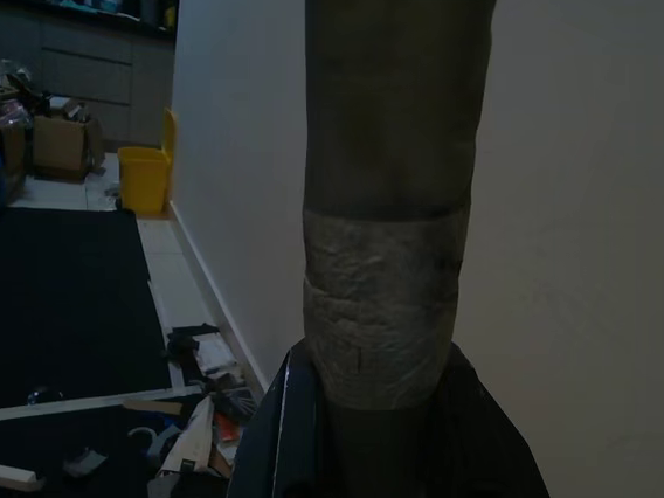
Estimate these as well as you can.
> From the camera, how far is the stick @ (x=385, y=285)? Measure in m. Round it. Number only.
0.07
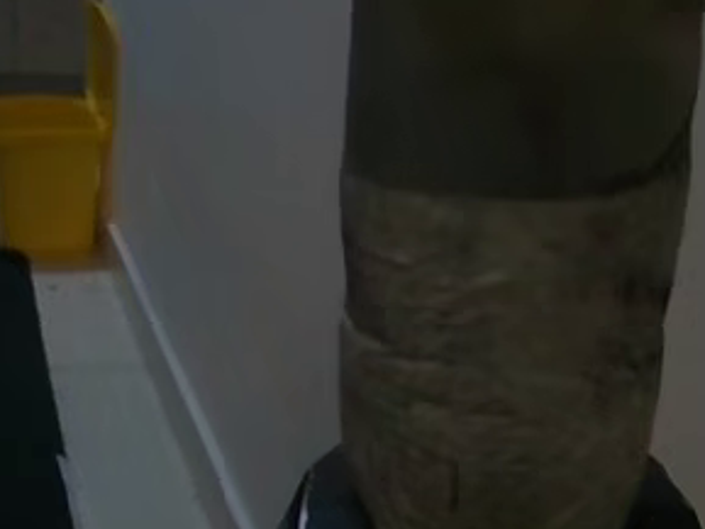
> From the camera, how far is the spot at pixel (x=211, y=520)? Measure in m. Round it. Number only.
1.25
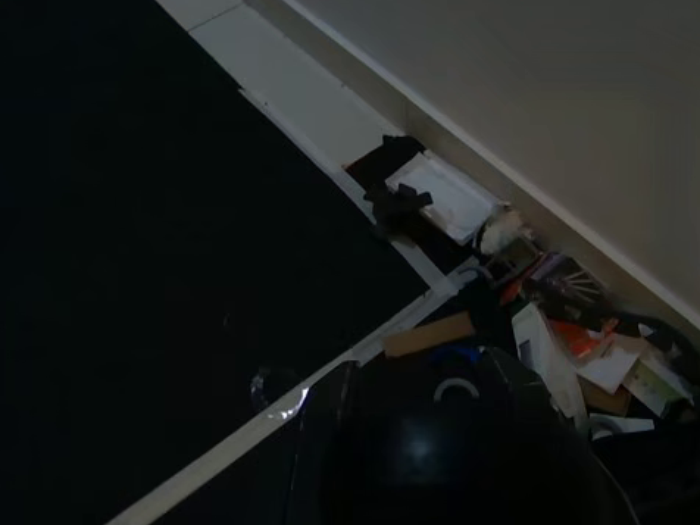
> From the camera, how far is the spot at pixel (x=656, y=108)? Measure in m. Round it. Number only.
0.62
